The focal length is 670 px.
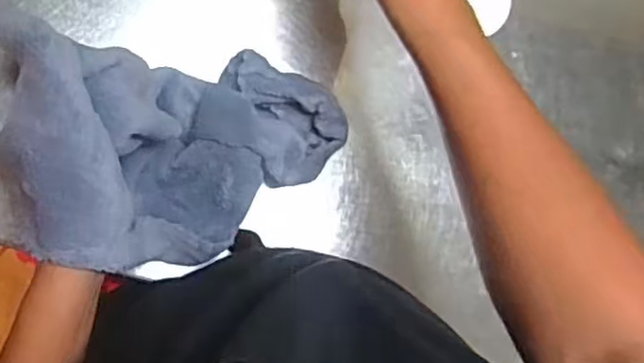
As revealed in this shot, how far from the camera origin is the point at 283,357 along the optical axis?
351 millimetres

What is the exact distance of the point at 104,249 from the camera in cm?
42.2

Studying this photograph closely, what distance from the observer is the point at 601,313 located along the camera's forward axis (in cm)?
40.7

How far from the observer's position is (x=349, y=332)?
0.382m

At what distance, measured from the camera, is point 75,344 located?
1.421ft

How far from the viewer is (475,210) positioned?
0.467m

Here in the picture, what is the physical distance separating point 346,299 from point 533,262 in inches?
4.37

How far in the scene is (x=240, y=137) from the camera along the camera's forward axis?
1.843 ft

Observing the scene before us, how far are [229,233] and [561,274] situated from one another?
0.282m

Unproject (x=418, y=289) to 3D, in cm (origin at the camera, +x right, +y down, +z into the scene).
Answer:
(8.2, 9.9, 65.5)

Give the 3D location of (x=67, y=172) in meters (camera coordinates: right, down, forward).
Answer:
(-0.167, -0.006, 0.413)

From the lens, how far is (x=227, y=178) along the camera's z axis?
0.589m

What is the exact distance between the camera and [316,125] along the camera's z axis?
588 millimetres

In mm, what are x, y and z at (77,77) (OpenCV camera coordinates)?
(-165, -71, 429)

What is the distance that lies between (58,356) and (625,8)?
619 mm
